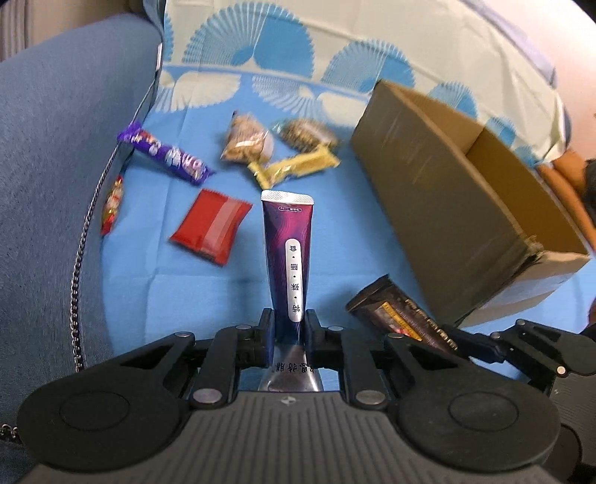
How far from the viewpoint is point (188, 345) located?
3.39 inches

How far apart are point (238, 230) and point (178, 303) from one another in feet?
0.309

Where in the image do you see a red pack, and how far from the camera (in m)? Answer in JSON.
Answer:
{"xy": [210, 231], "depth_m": 0.235}

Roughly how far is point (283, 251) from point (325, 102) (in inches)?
20.15

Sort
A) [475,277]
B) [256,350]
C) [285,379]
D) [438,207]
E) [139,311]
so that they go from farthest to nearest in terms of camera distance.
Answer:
[438,207], [475,277], [139,311], [285,379], [256,350]

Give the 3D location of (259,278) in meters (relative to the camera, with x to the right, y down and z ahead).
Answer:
(-0.027, 0.025, 0.235)

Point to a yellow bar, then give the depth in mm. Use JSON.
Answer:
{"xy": [294, 165], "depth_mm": 317}

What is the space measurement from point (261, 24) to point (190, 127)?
289mm

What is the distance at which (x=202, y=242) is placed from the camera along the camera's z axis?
0.742 feet

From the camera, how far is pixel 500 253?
0.590 feet

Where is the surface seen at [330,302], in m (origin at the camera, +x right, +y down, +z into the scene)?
(0.035, 0.046, 0.237)

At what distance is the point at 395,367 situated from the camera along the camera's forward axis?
7.9cm

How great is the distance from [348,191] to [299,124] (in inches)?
5.13

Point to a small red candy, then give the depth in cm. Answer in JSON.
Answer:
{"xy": [111, 204], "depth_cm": 22.4}

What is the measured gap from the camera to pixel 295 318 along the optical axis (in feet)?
0.443

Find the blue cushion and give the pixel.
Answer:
[56,149]

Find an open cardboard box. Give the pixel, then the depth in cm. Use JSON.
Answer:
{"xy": [458, 200], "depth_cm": 22.5}

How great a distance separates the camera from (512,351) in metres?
0.141

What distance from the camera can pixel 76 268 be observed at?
0.499 feet

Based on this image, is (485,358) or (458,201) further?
(458,201)

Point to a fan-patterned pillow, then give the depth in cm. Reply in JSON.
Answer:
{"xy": [298, 48], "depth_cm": 47.1}

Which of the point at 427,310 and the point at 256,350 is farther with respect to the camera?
the point at 427,310

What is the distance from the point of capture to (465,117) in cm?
40.2
